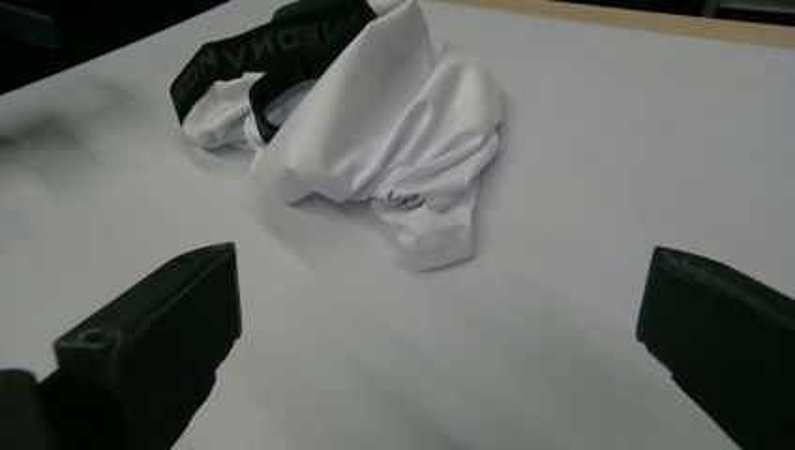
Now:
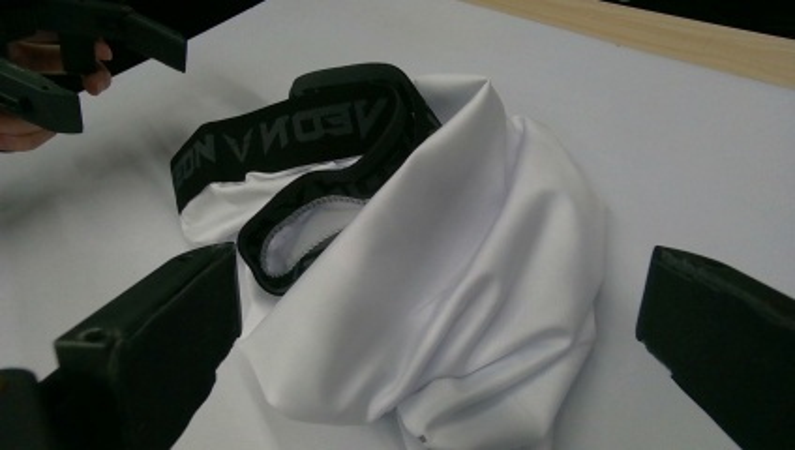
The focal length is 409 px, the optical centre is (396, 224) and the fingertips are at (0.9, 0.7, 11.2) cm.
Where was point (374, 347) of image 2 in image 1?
[352, 145]
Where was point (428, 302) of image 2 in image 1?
[386, 126]
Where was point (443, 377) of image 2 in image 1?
[400, 165]
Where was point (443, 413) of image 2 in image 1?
[402, 180]
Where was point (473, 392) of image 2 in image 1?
[421, 168]
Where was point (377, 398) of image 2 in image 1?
[357, 176]
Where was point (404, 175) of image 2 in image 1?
[362, 38]
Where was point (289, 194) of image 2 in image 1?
[281, 71]
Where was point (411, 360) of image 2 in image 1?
[378, 154]
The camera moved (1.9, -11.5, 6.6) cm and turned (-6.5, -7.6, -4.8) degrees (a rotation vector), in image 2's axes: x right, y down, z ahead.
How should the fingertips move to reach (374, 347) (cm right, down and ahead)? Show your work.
Match in image 1: (352, 145)
Lens distortion: small
With the camera's turn undone = (352, 145) rotated by (6.5, 7.6, 4.8) degrees = (415, 95)
Parallax in y = 95 - 347 = -252 px
Pixels from centre = 95 - 224 = -129 px
Depth = (focal length * move down - pixels from centre * move ahead) / parallax = (409 * (-11.5) - (-129) * 6.6) / (-252) = (-4703.5 - (-851.4)) / (-252) = -3852.1 / (-252) = 15.3 cm
Right of the camera = (x - centre x) * depth / focal length = (374 - 396) * 15.3 / 409 = -0.8 cm
Down from the camera = (y - centre y) * depth / focal length = (347 - 224) * 15.3 / 409 = 4.6 cm
From the fingertips = (right, down, depth) - fingertips = (-0.8, 4.6, 15.3) - (0.9, 0.7, 11.2) = (-1.7, 3.9, 4.1) cm
Between the fingers? no
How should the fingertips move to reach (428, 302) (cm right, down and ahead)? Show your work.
Match in image 1: (386, 126)
Lens distortion: small
With the camera's turn undone = (386, 126) rotated by (6.5, 7.6, 4.8) degrees = (452, 76)
Parallax in y = 76 - 302 = -226 px
Pixels from centre = 76 - 224 = -148 px
Depth = (focal length * move down - pixels from centre * move ahead) / parallax = (409 * (-11.5) - (-148) * 6.6) / (-226) = (-4703.5 - (-976.8)) / (-226) = -3726.7 / (-226) = 16.5 cm
Right of the camera = (x - centre x) * depth / focal length = (428 - 396) * 16.5 / 409 = 1.3 cm
Down from the camera = (y - centre y) * depth / focal length = (302 - 224) * 16.5 / 409 = 3.1 cm
From the fingertips = (right, down, depth) - fingertips = (1.3, 3.1, 16.5) - (0.9, 0.7, 11.2) = (0.4, 2.4, 5.3) cm
Between the fingers? no
